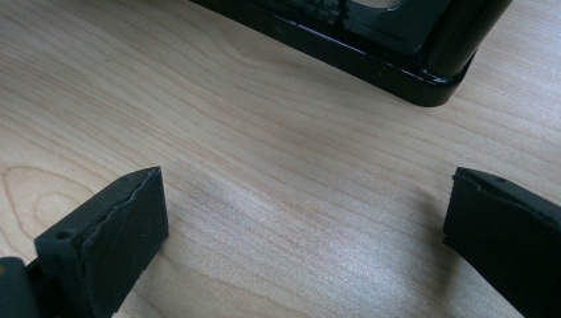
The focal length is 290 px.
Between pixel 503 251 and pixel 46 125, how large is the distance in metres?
0.16

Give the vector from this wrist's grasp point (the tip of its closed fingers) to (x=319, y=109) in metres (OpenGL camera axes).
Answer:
(0.007, 0.027, -0.005)

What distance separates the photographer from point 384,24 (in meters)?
0.12

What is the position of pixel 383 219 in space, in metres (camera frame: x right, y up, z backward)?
(0.035, -0.021, -0.097)

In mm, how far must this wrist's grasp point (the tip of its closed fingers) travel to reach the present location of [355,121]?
30

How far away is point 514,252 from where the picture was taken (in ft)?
0.21

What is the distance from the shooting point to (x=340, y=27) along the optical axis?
0.395 feet

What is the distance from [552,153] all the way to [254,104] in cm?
11.6

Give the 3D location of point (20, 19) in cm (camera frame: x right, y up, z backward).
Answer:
(-13.0, 7.0, -14.4)

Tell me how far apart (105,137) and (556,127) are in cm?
17.8

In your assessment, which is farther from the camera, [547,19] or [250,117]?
[547,19]

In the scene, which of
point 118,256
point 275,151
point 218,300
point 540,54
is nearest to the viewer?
point 118,256

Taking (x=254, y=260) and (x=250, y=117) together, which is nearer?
(x=254, y=260)

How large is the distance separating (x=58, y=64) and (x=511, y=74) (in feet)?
0.67

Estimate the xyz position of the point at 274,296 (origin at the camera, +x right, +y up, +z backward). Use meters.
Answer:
(-0.002, -0.042, -0.087)

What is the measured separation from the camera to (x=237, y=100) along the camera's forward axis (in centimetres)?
12.0

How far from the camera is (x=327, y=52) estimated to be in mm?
124

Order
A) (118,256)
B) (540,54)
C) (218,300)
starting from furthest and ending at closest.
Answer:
1. (540,54)
2. (218,300)
3. (118,256)

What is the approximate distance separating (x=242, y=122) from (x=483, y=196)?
0.08 m

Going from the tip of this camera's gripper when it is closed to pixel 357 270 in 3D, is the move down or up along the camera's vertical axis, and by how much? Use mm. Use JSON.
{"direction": "down", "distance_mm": 29}

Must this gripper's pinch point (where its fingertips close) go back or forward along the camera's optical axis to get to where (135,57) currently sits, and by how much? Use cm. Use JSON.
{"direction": "forward", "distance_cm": 1.9}

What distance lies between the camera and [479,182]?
0.240ft

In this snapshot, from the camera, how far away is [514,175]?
0.10m

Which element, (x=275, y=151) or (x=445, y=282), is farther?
(x=275, y=151)

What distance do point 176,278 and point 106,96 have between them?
0.08 m

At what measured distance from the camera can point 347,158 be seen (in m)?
0.11

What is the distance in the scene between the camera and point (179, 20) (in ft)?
0.47
